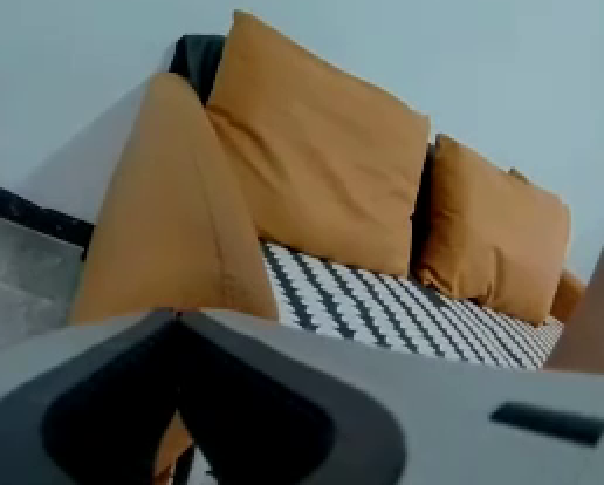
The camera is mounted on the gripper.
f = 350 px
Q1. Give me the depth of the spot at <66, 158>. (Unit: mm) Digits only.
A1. 760

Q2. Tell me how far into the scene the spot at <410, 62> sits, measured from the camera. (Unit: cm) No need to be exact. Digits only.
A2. 91

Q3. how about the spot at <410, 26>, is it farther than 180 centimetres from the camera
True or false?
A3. false

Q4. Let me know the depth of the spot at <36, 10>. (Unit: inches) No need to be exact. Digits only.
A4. 21

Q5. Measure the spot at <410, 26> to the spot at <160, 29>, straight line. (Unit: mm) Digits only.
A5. 666

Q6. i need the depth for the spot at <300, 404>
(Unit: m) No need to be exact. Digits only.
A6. 0.08

